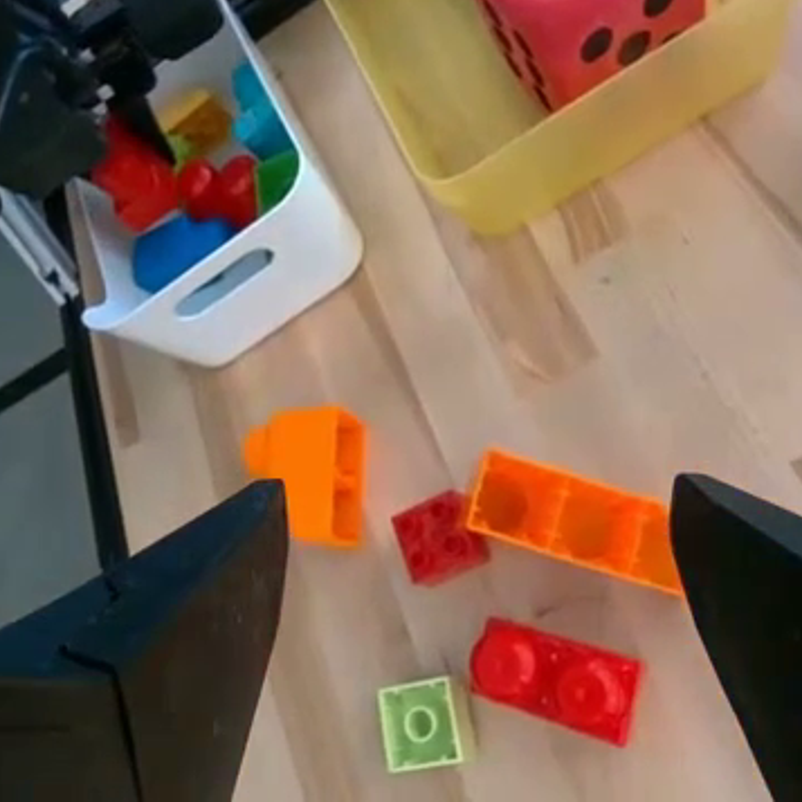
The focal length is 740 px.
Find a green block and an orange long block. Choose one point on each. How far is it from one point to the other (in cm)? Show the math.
Green block: at (423, 724), depth ≈ 29.4 cm
Orange long block: at (576, 522), depth ≈ 27.6 cm
Gap across the image ≈ 10.2 cm
Depth gap = 29.4 - 27.6 = 1.8 cm
Straight-line distance = sqrt(gap across the image^2 + depth gap^2) = sqrt(10.2^2 + 1.8^2) = 10.4 cm
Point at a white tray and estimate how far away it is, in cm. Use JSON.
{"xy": [239, 286], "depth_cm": 36.5}
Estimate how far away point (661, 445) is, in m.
0.31
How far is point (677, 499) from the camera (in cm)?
10.7
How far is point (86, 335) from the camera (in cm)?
47.5
